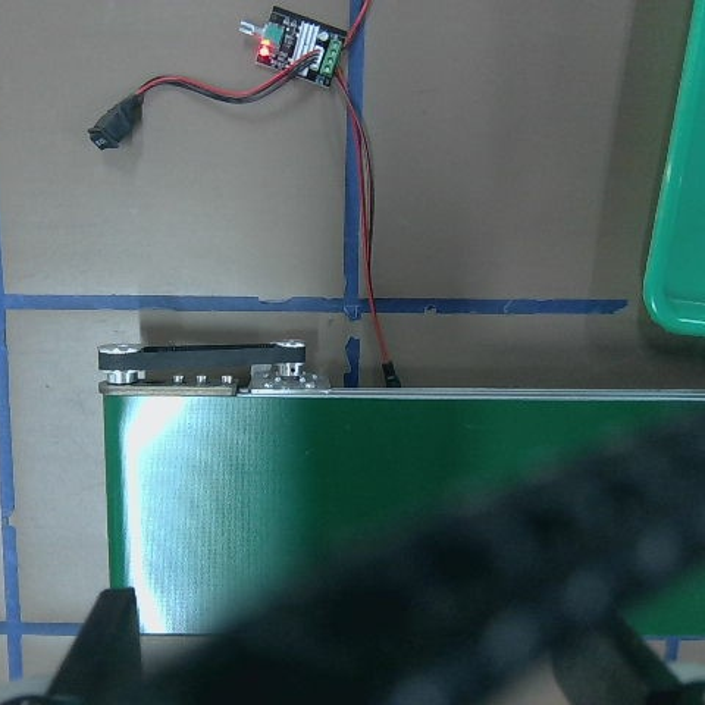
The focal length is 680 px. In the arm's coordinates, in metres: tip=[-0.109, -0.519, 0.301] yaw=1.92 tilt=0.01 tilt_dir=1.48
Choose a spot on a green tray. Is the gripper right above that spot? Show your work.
Green tray: at (698, 278)
Where the gripper would land: (308, 407)
Gap right in the image ≈ 0.262 m
Gap up in the image ≈ 0.070 m
Image right, in the arm's axes = (cos(yaw), sin(yaw)) = (cos(1.92), sin(1.92)) = (-0.342, 0.940)
Image up, in the arm's axes = (-sin(yaw), cos(yaw)) = (-0.940, -0.342)
Move = gap right × image right + gap up × image up = 0.262 × (-0.342, 0.940) + 0.070 × (-0.940, -0.342) = (-0.155, 0.222) m
Goal = tip + move = (-0.109, -0.519) + (-0.155, 0.222) = (-0.264, -0.297) m
Length of the move = √((-0.155)² + 0.222²) = 0.271 m
Lined up (within 0.02 m)? 0.271 ≥ 0.02, so no
